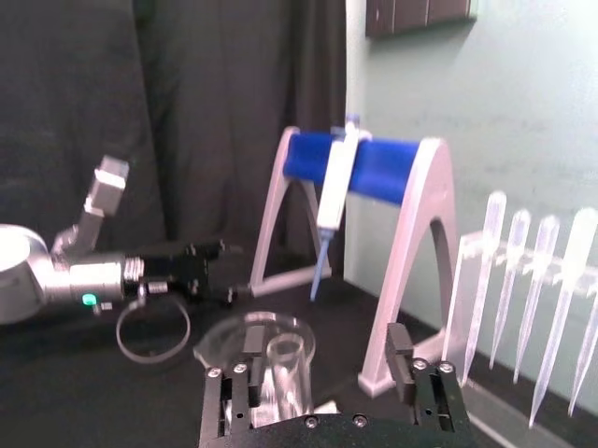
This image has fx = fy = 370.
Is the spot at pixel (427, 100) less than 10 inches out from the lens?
no

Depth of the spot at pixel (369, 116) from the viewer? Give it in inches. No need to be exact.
38 inches

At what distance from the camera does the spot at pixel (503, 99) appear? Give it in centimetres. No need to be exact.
69 centimetres

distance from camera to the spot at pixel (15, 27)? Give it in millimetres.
636 millimetres

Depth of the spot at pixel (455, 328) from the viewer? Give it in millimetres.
375 millimetres

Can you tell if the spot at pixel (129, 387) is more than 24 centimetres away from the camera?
yes

